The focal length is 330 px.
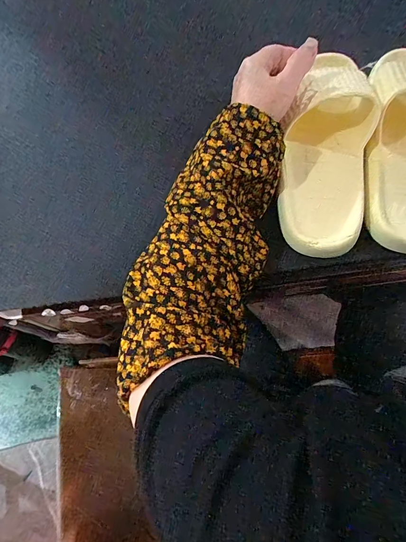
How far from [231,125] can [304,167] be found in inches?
4.11

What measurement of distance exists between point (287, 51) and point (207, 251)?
9.35 inches

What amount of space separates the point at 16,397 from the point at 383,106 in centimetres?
91.2

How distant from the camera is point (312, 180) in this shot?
36.4cm

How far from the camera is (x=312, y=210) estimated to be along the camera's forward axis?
0.348 metres

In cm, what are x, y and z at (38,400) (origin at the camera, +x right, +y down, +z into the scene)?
(-39.1, 30.9, 78.5)

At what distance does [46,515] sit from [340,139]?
1.204 meters

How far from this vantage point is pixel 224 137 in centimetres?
31.5

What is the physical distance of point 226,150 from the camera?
1.029ft

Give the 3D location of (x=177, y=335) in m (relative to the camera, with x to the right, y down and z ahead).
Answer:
(-0.019, 0.048, 0.247)

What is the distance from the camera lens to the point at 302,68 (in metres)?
0.329

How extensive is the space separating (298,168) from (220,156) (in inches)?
4.18

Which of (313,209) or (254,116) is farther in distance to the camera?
(313,209)

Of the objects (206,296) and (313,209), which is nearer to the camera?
(206,296)

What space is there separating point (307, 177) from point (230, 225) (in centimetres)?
12.5

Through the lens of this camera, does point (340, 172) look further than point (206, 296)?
Yes

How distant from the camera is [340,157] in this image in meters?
0.371

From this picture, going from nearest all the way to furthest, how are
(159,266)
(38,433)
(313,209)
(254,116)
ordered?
(159,266), (254,116), (313,209), (38,433)

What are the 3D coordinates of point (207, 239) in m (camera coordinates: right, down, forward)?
(0.004, -0.028, 0.291)

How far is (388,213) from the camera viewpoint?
354 mm

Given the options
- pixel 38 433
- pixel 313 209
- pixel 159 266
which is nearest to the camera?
pixel 159 266

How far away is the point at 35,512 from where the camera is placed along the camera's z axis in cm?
96.2

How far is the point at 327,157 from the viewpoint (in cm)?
37.1
